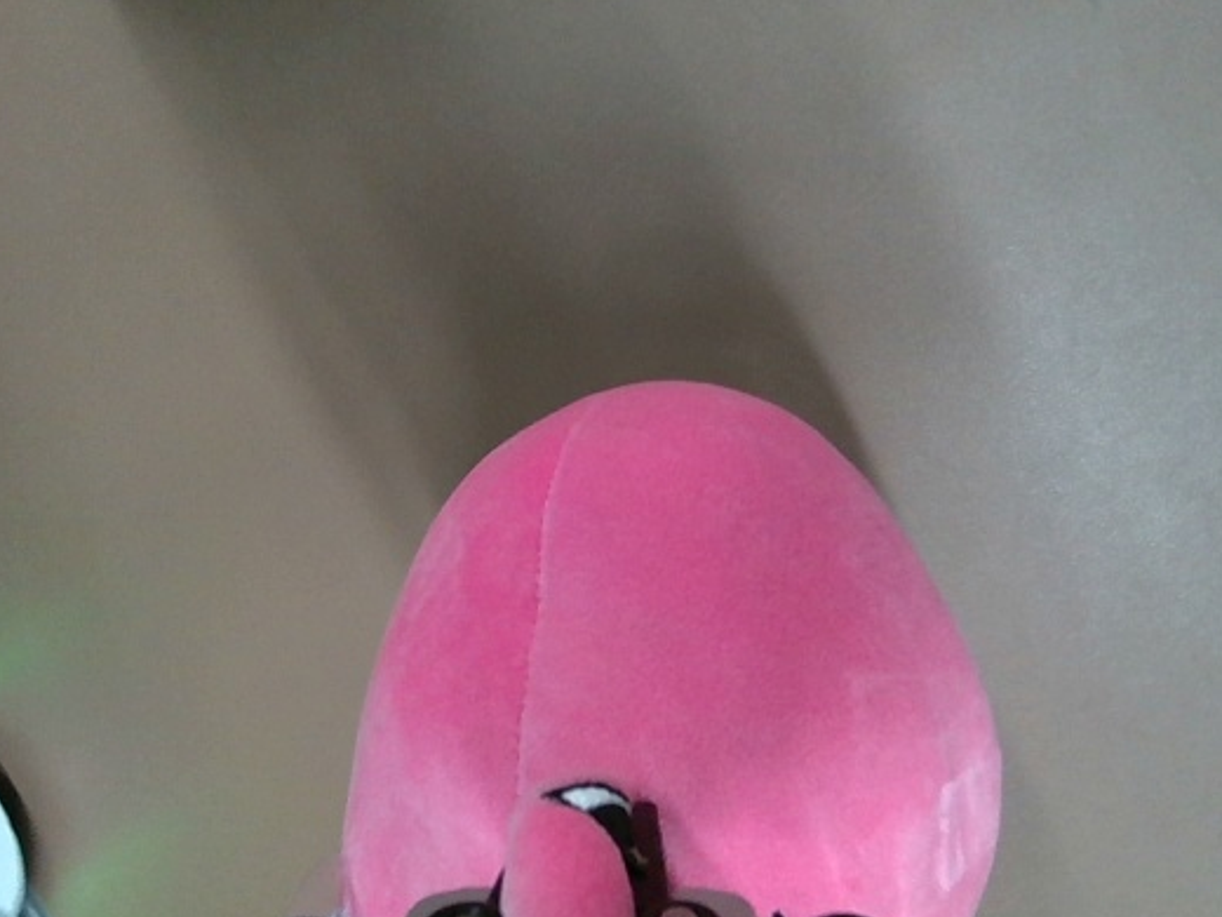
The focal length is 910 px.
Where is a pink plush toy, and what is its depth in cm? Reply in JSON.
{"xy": [666, 603], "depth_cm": 18.3}
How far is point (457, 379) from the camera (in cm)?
37.3
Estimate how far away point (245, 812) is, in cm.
46.6
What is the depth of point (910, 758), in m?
0.197
